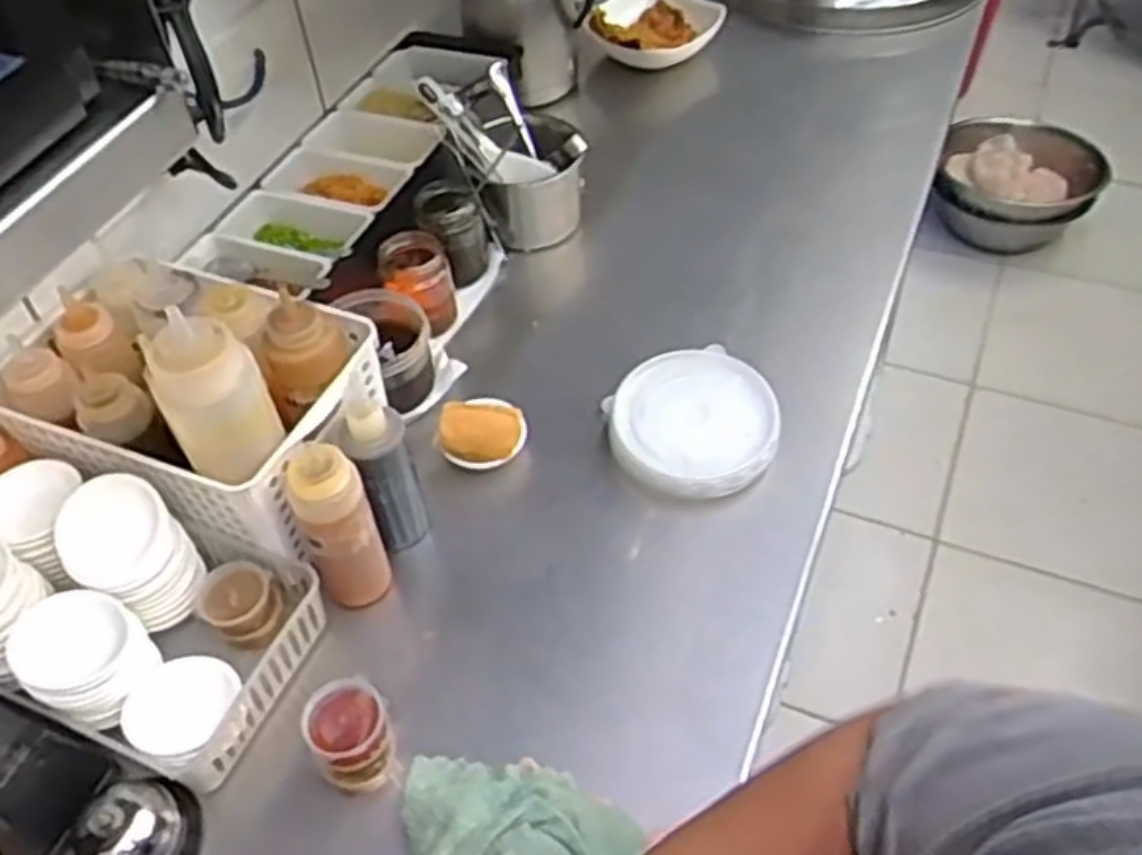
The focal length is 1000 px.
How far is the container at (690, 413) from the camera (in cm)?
84.6
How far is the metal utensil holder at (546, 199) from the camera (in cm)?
105.5
